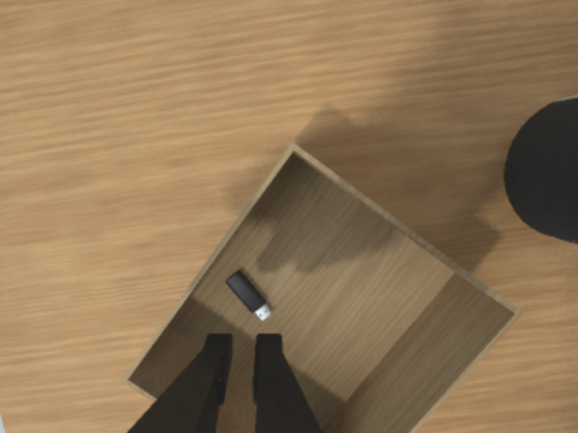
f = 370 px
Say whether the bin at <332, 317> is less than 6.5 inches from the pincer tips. Yes
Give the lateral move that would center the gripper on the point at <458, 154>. 4.3 inches right
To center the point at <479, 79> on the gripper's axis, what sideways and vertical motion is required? 4.6 inches right; 4.6 inches up
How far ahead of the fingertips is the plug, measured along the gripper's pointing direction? 1.9 inches
